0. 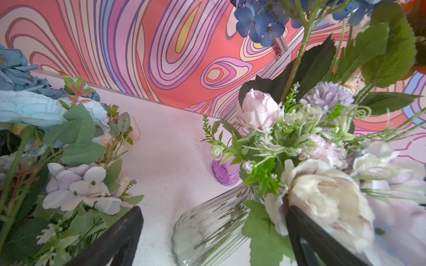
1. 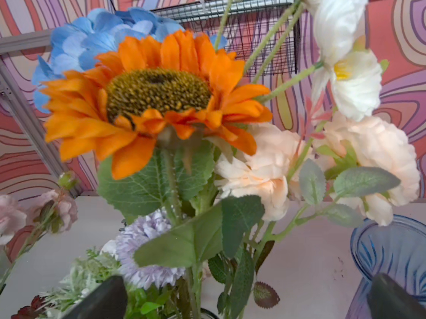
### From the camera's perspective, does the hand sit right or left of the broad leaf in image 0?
left

